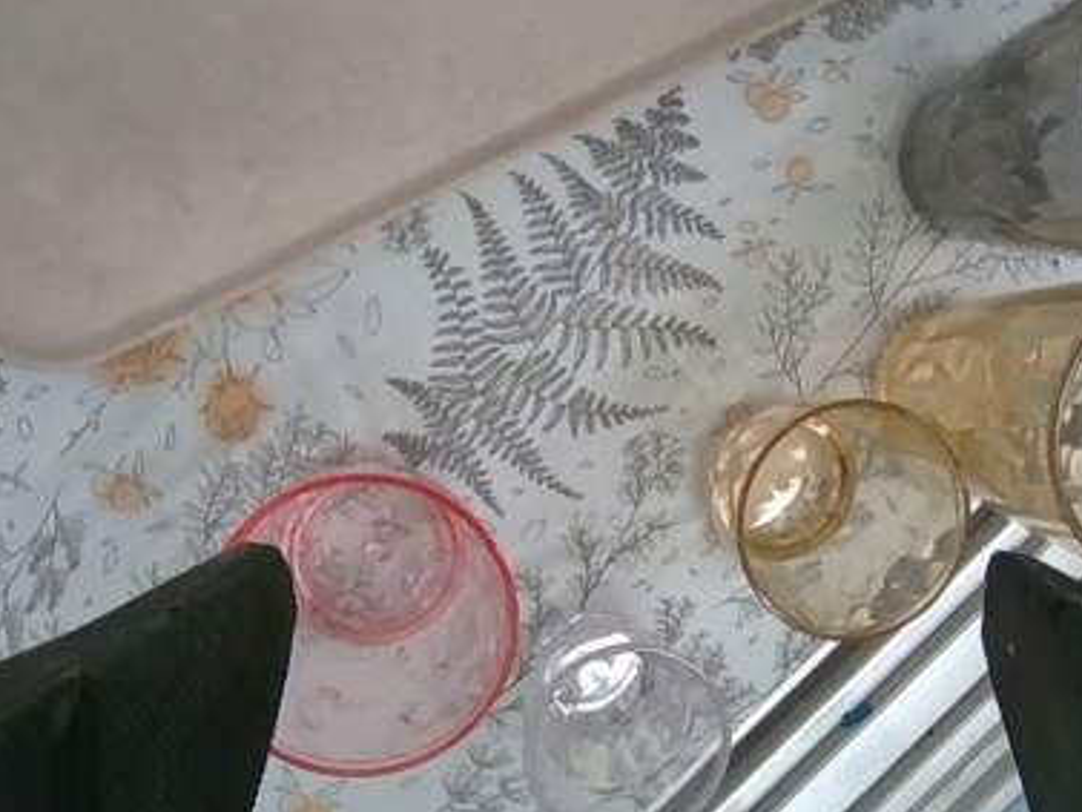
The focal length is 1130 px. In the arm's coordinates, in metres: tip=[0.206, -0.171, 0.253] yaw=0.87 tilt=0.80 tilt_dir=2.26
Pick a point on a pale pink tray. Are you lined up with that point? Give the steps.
Pale pink tray: at (153, 12)
Going straight down, the gripper lands at: (511, 421)
Gap right in the image ≈ -0.112 m
Gap up in the image ≈ 0.132 m
Image right, in the arm's axes = (cos(yaw), sin(yaw)) = (cos(0.87), sin(0.87)) = (0.645, 0.764)
Image up, in the arm's axes = (-sin(yaw), cos(yaw)) = (-0.764, 0.645)
Move = gap right · image right + gap up · image up = -0.112 · (0.645, 0.764) + 0.132 · (-0.764, 0.645) = (-0.173, 0.000) m
New position = tip + move = (0.206, -0.171) + (-0.173, 0.000) = (0.033, -0.171) m
Length of the move = √((-0.173)² + 0.000²) = 0.173 m
Lined up (within 0.02 m)? 0.173 ≥ 0.02, so no
